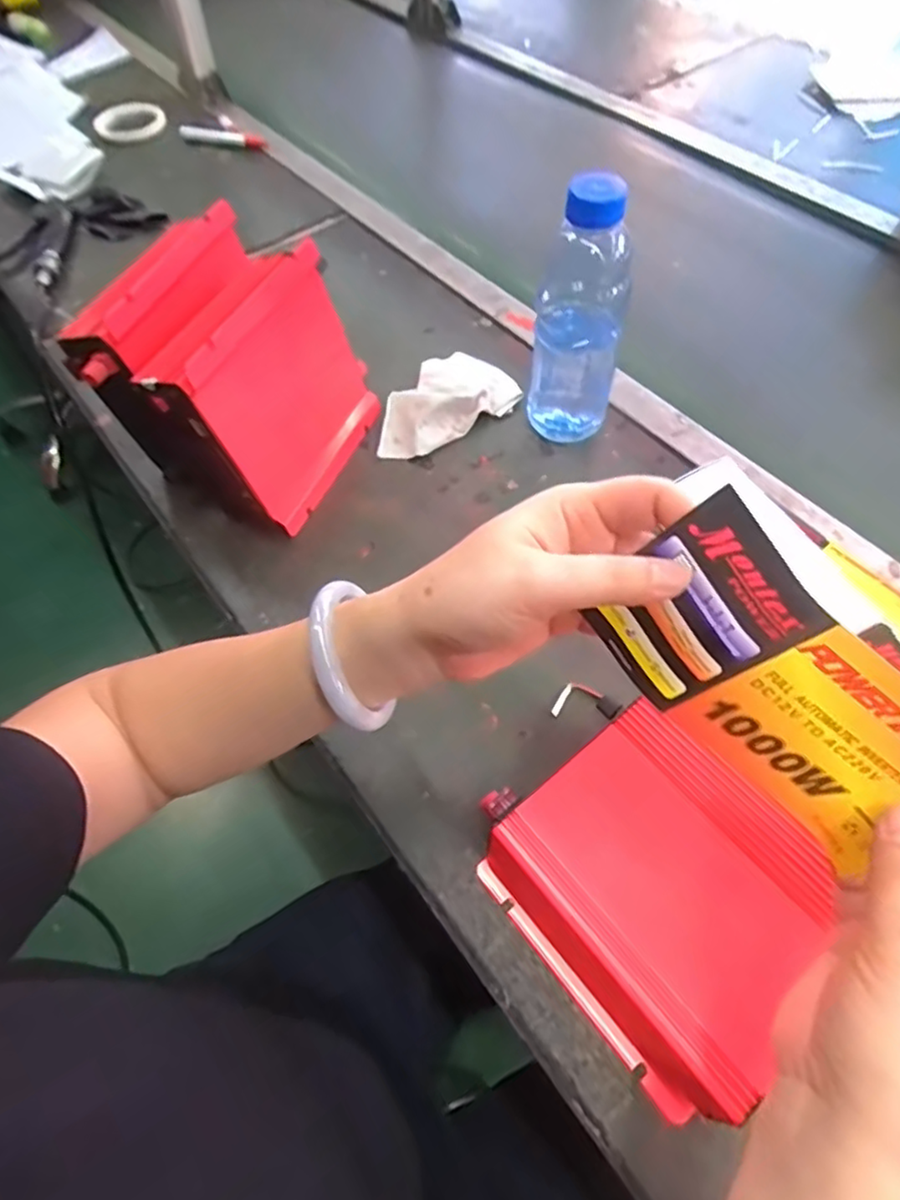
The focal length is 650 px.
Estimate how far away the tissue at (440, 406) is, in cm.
64.2
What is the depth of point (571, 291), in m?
0.510
